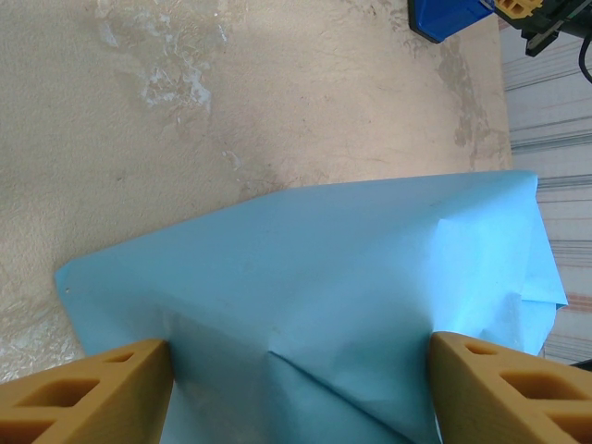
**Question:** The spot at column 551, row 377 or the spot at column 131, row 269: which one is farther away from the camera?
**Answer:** The spot at column 131, row 269

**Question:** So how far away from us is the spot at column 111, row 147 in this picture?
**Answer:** Roughly 0.180 meters

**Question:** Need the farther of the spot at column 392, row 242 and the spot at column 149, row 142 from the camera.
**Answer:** The spot at column 149, row 142

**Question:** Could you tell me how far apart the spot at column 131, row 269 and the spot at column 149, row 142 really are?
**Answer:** Roughly 0.095 meters

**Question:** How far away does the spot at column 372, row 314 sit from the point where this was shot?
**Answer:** Roughly 0.080 meters

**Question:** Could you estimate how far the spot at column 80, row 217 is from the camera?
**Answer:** Roughly 0.170 meters

